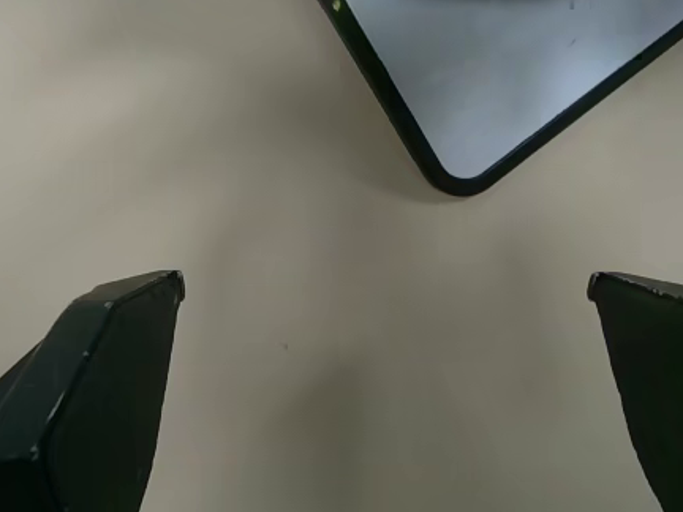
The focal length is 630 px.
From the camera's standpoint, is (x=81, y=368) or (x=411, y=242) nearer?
(x=81, y=368)

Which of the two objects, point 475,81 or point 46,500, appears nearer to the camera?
point 46,500

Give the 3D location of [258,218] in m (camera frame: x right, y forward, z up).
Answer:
(-0.022, 0.168, 0.010)

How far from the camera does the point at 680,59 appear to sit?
0.189 metres

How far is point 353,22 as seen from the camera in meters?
0.151

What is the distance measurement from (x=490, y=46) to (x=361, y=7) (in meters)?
0.037

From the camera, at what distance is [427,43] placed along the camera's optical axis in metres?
0.157

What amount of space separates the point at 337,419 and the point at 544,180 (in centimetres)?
8.9

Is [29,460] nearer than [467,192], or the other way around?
[29,460]

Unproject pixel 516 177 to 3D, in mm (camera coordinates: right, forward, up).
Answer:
(49, 176, 22)

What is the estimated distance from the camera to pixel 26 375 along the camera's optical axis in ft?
0.215

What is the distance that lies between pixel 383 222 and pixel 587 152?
64mm

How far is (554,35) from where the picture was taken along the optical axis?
16.8 centimetres

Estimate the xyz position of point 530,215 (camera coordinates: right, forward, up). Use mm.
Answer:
(52, 171, 11)

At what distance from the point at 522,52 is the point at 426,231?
0.055 metres

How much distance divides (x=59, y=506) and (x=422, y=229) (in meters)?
0.124

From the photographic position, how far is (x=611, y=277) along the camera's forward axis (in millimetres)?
100

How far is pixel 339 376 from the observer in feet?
0.487

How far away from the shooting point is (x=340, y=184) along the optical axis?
0.174 metres

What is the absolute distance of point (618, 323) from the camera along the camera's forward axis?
0.097 meters
